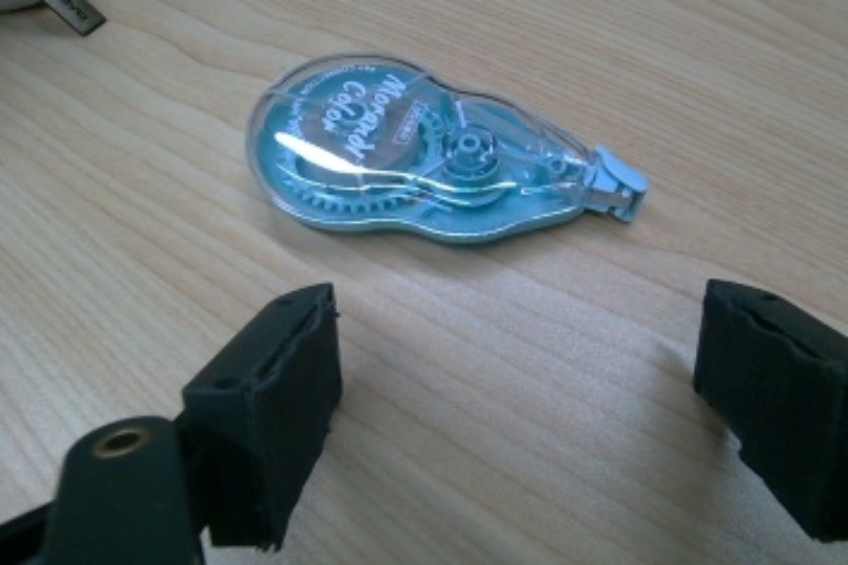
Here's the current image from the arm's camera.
Q1. How long is the correction tape dispenser please? (in centimetres) Round it. Number only.
A1. 9

